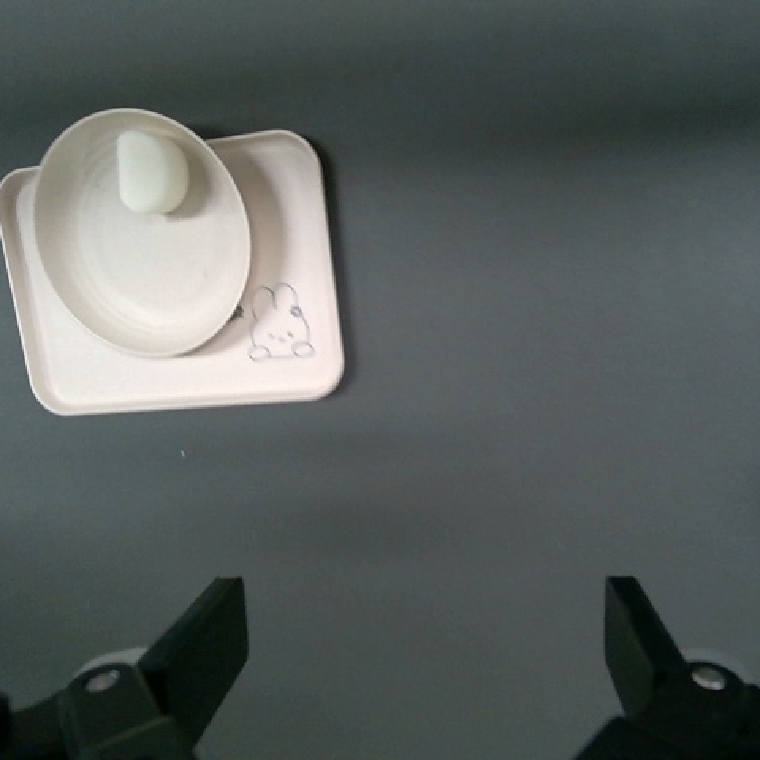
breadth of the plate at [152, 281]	19 centimeters.
